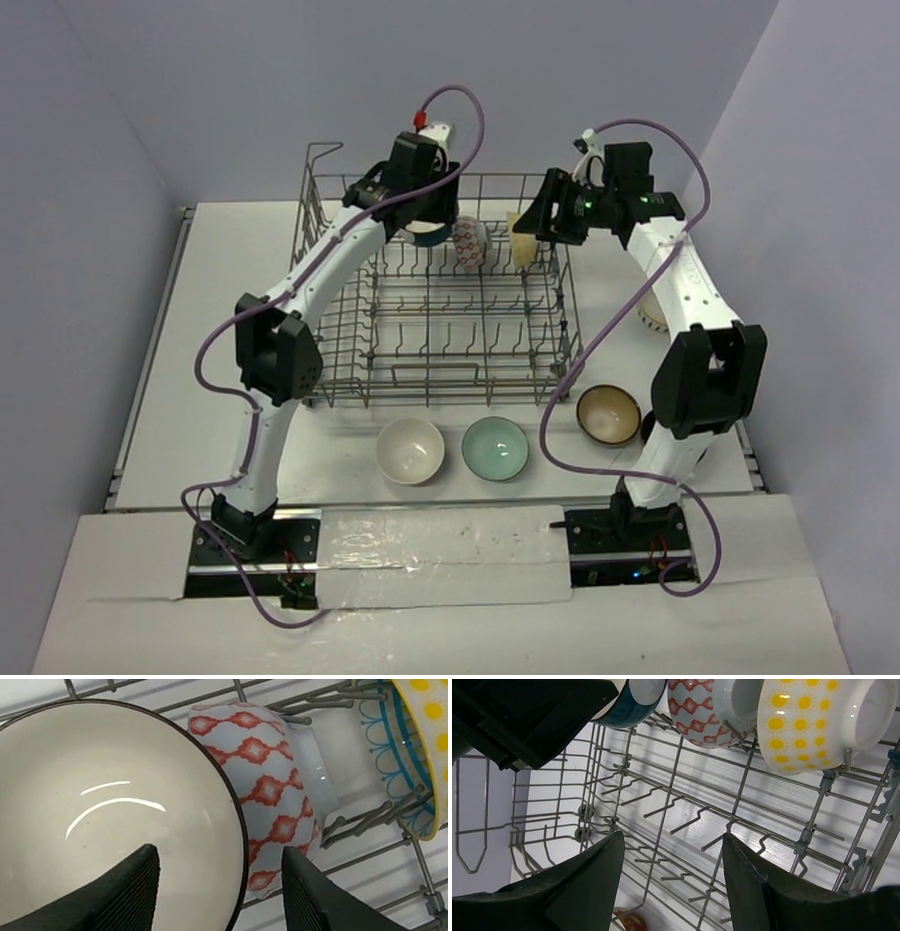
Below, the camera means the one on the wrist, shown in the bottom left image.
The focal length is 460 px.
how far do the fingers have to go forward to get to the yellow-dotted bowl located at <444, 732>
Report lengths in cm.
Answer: 9.0 cm.
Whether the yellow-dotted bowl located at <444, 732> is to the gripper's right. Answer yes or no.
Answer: yes
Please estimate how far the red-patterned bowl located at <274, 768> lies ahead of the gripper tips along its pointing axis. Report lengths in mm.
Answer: Around 72 mm forward.
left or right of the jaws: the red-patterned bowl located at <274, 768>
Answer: I'd say right.
